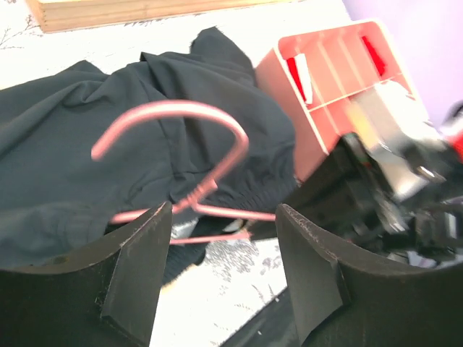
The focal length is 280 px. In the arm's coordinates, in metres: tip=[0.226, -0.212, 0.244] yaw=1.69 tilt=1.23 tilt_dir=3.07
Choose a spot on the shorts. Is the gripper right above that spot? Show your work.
Shorts: at (79, 144)
Where the gripper would land: (136, 240)
Gap right in the picture ≈ -0.076 m
Gap up in the picture ≈ 0.092 m
Picture right, in the arm's axes = (cos(yaw), sin(yaw)) = (cos(1.69), sin(1.69)) = (-0.119, 0.993)
Picture up, in the arm's axes = (-sin(yaw), cos(yaw)) = (-0.993, -0.119)
Move = gap right * picture right + gap up * picture up = -0.076 * (-0.119, 0.993) + 0.092 * (-0.993, -0.119) = (-0.082, -0.086) m
New position = tip + move = (0.226, -0.212) + (-0.082, -0.086) = (0.144, -0.298) m
Length of the move = sqrt((-0.082)^2 + (-0.086)^2) = 0.119 m
Lined up (within 0.02 m)? 0.119 >= 0.02, so no
